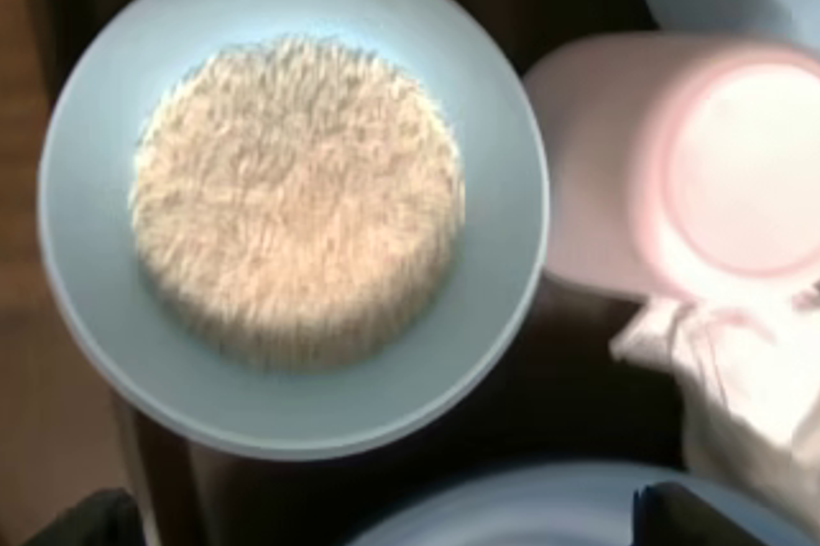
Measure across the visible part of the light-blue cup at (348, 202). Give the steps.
Physical size ≈ 11.9 cm
Edge pixels: (39, 202), (545, 202)
Apparent size = 545 − 39 = 506 px
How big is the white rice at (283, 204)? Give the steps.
Physical size ≈ 9.4 cm
Edge pixels: (131, 204), (463, 204)
Apparent size = 463 − 131 = 332 px
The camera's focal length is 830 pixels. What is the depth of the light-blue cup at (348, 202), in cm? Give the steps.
Depth = focal length × physical size ÷ apparent size = 830 × 11.9 ÷ 506 = 19.5 cm
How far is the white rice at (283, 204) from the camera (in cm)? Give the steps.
Depth = focal length × physical size ÷ apparent size = 830 × 9.4 ÷ 332 = 23.5 cm
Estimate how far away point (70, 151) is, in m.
0.197
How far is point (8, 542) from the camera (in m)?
0.247
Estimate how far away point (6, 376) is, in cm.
24.1
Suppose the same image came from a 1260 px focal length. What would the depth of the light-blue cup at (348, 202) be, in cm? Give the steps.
Depth = focal length × physical size ÷ apparent size = 1260 × 11.9 ÷ 506 = 29.6 cm
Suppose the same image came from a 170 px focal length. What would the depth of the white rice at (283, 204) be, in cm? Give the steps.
Depth = focal length × physical size ÷ apparent size = 170 × 9.4 ÷ 332 = 4.8 cm
